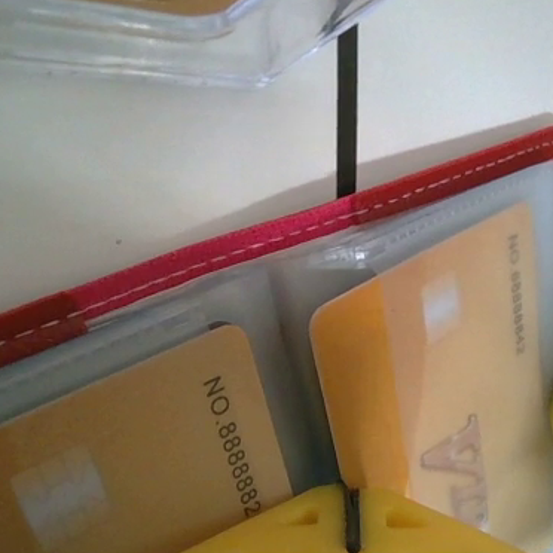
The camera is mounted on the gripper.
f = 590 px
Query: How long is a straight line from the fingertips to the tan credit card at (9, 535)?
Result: 0.049 m.
